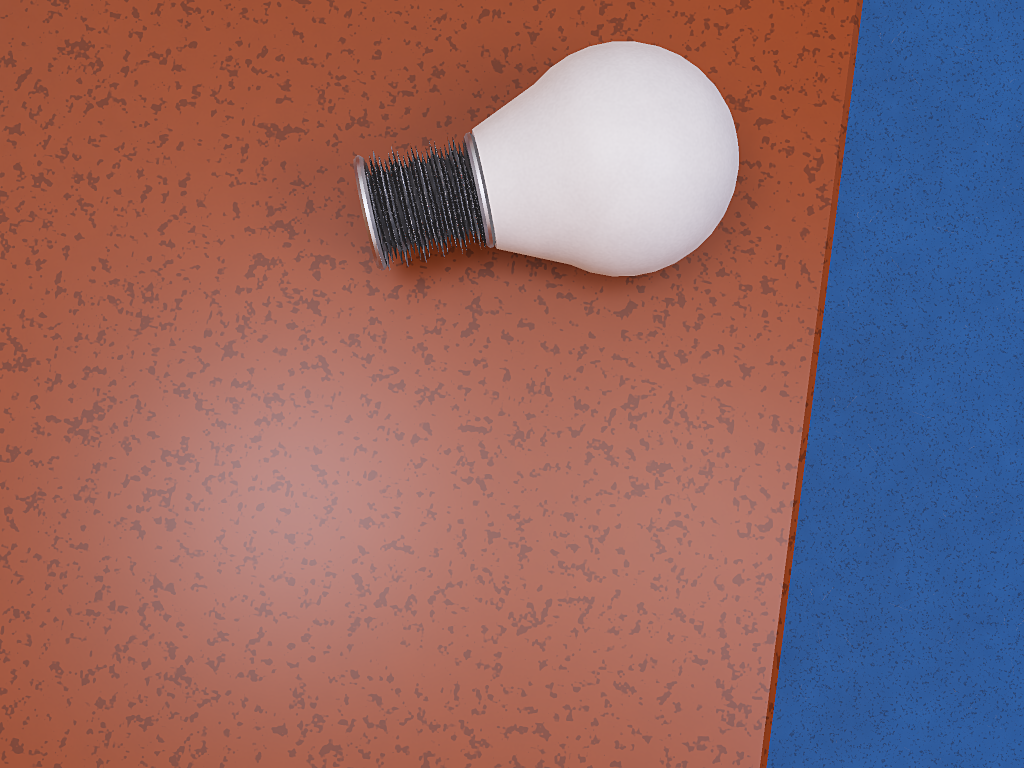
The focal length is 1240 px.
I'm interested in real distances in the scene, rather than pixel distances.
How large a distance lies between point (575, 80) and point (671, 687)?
0.136 metres

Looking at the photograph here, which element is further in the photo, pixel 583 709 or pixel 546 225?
pixel 583 709

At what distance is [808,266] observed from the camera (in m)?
0.291

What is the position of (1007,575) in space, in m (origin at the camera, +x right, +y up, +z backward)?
(0.446, -0.172, -1.112)

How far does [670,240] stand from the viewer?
0.254m

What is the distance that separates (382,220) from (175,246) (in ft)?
0.202

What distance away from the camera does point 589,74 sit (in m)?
0.249

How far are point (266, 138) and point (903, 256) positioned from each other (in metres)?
0.950

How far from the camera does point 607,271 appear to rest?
10.39 inches

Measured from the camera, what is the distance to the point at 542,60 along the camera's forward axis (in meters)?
0.296

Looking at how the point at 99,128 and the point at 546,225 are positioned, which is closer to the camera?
the point at 546,225

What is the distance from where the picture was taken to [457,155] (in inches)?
10.05

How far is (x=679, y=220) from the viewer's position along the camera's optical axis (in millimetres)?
251

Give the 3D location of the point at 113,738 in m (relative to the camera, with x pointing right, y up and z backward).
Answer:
(-0.090, -0.080, -0.278)

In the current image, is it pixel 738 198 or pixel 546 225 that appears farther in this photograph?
pixel 738 198

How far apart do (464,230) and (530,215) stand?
1.8cm

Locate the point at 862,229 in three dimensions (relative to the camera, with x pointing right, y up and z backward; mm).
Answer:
(325, 143, -1146)

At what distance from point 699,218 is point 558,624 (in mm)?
97

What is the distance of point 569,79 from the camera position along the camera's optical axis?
0.251 m

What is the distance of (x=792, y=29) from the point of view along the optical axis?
11.70 inches

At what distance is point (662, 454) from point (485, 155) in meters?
0.081
